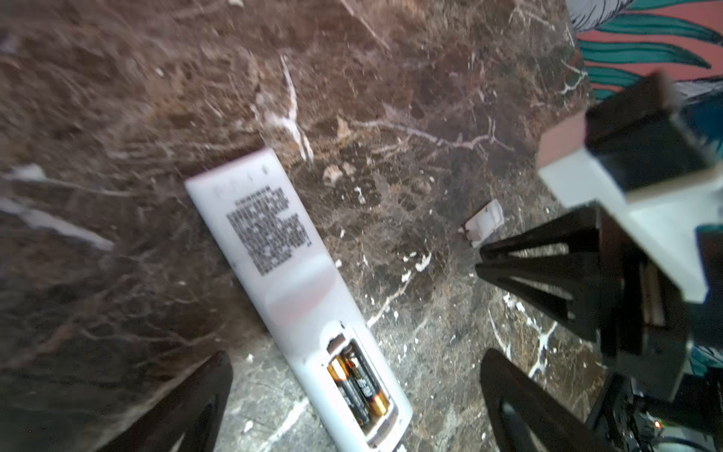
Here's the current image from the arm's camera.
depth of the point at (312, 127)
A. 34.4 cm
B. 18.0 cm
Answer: B.
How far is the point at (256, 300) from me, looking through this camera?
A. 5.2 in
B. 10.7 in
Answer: A.
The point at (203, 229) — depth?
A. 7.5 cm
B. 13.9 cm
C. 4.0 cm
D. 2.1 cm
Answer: B.
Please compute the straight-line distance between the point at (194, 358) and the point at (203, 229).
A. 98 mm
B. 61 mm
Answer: B.
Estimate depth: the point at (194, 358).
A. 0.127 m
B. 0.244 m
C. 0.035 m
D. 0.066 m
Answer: A.
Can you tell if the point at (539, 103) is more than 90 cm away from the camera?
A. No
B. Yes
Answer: A.
